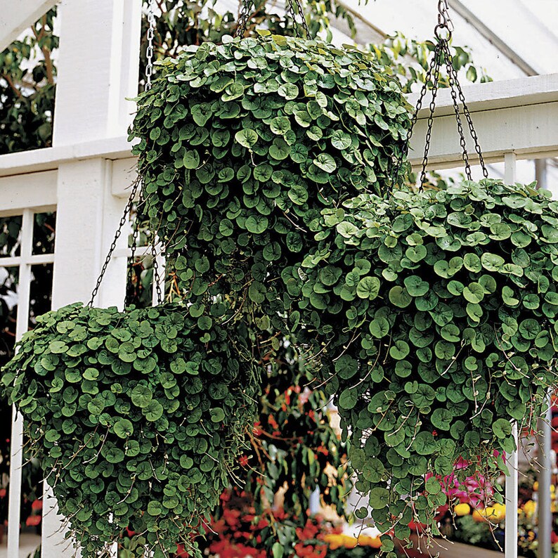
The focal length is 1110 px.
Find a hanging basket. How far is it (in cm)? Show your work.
Position in the image: (259, 158)
Edges: (177, 282), (348, 48)
Size in the image = √((348 - 177)² + (282 - 48)²) = 290 px
Actual size ≈ 49.6 cm
Depth = focal length · actual size / size in the image = 1110 · 49.6 / 290 = 189.8 cm
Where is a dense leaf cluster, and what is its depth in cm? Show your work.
Position in the image: (435, 332)
Edges: (401, 537), (457, 185)
Size in the image = √((457 - 401)² + (537 - 185)²) = 356 px
Actual size ≈ 55.8 cm
Depth = focal length · actual size / size in the image = 1110 · 55.8 / 356 = 174.0 cm
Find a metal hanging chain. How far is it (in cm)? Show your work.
Position in the image: (135, 183)
Edges: (125, 303), (152, 0)
Size in the image = √((152 - 125)² + (303 - 0)²) = 304 px
Actual size ≈ 62.0 cm
Depth = focal length · actual size / size in the image = 1110 · 62.0 / 304 = 226.4 cm
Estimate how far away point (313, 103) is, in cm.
187.0
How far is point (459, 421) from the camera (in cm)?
173.3
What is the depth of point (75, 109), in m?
2.567
